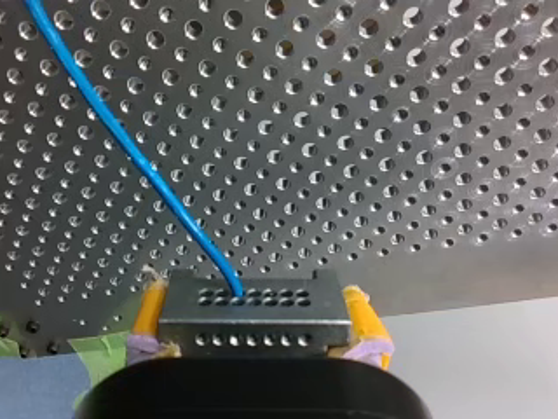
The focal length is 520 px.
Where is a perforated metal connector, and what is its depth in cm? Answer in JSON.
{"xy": [288, 320], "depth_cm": 11.0}
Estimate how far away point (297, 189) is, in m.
0.315
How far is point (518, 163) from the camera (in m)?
0.292
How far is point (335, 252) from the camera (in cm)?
34.8
